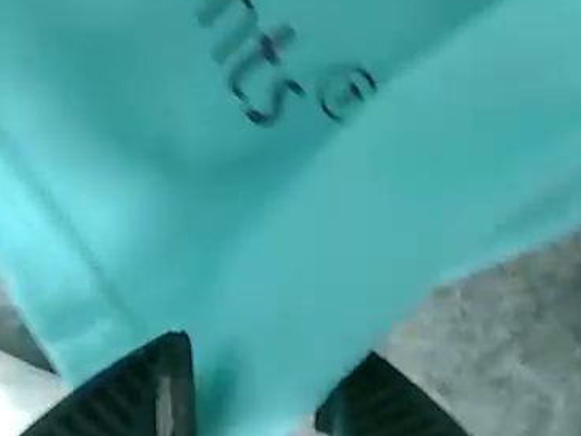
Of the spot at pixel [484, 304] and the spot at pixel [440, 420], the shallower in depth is the spot at pixel [440, 420].
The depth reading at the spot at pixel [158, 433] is 11.4 cm.
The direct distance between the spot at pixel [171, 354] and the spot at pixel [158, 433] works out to 1.4 cm.
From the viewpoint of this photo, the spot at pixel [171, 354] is 12.2 cm away.
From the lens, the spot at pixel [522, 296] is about 18.3 cm away.
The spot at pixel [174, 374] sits 11.8 cm from the camera.
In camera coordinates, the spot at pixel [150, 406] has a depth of 11.1 cm.
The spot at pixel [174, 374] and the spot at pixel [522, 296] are 10.1 cm apart.
